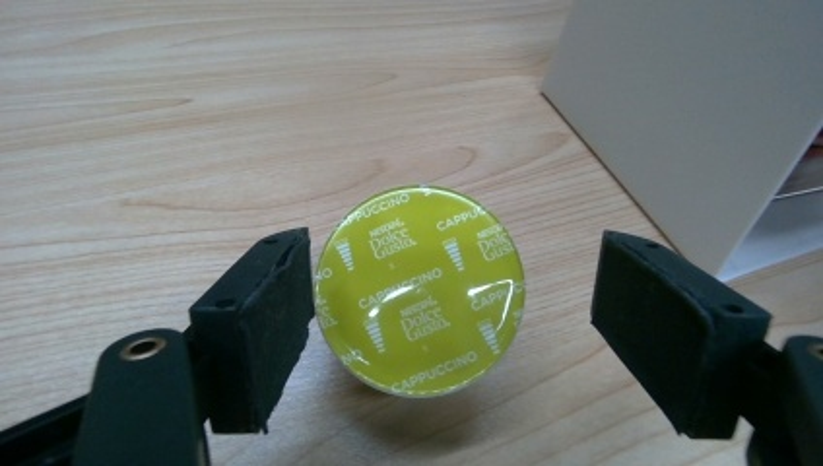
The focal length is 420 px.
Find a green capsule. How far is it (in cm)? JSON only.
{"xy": [418, 290], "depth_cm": 10.2}
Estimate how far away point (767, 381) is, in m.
0.061
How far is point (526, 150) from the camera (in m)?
0.194
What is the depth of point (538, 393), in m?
0.127
